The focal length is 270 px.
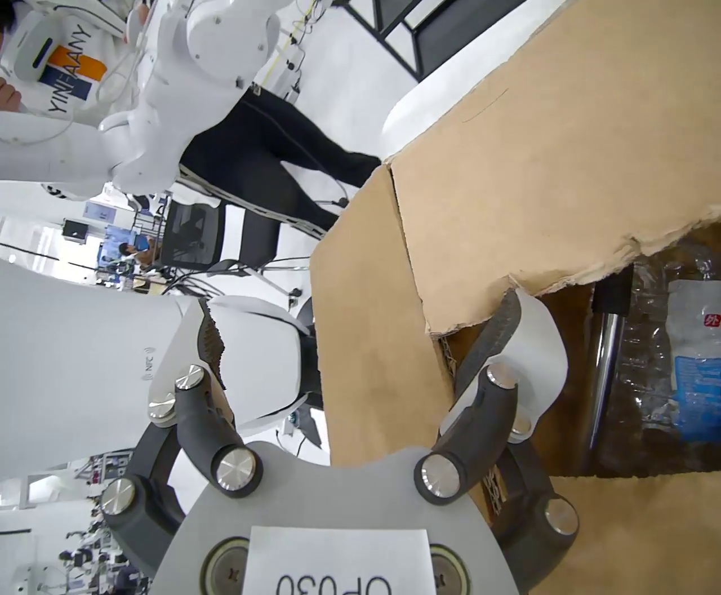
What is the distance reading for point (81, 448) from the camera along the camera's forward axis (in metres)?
0.307

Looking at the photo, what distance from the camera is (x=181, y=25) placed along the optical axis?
0.232 m

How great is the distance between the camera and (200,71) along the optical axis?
289 mm

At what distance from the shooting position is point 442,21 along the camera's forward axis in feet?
3.449

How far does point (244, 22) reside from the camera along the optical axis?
226 millimetres

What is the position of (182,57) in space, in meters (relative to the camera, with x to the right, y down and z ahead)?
(-0.161, -0.244, 0.263)

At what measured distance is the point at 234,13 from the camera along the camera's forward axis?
0.216m

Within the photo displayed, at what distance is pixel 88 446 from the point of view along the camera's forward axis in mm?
312

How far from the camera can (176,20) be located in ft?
0.746

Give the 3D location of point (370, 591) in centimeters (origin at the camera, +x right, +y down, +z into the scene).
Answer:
(0.8, 7.0, 5.9)

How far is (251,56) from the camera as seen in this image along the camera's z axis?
25.9 cm
